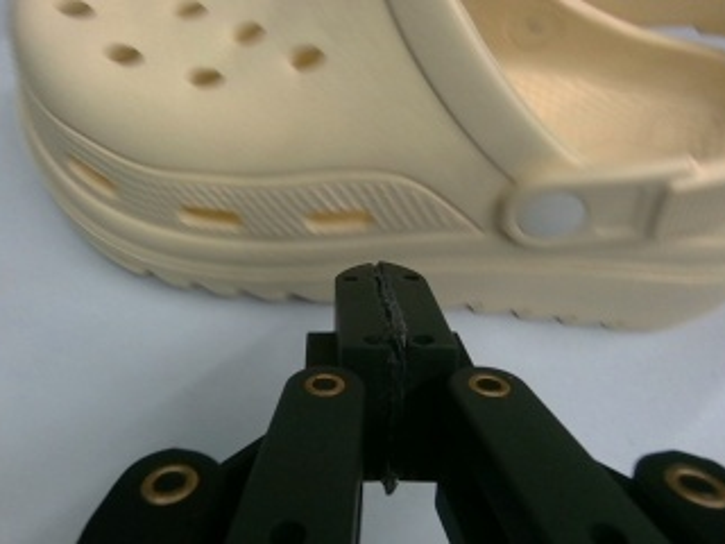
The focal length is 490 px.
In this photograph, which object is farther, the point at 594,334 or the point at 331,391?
the point at 594,334

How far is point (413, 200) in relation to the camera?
126mm

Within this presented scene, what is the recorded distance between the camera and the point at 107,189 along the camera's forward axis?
0.137 m

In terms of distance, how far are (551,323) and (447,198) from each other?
7.7cm

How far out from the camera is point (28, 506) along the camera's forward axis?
0.442ft

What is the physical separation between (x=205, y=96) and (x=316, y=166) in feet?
0.107

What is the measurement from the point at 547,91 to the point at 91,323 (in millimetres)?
199

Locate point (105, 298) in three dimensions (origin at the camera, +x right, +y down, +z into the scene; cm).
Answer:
(-8.9, 0.9, 16.4)

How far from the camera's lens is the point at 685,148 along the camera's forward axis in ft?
0.617

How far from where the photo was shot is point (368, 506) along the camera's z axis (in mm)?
144

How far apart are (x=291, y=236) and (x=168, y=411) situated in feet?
0.223

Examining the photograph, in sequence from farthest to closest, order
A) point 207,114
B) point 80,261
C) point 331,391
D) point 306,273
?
point 80,261, point 306,273, point 207,114, point 331,391

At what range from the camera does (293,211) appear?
0.431 feet

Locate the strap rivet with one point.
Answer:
(549, 214)

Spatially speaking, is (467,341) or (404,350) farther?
(467,341)

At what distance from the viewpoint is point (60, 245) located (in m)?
0.171

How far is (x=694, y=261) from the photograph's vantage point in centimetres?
14.6

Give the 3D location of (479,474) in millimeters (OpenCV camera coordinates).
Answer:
(15, 26, 63)
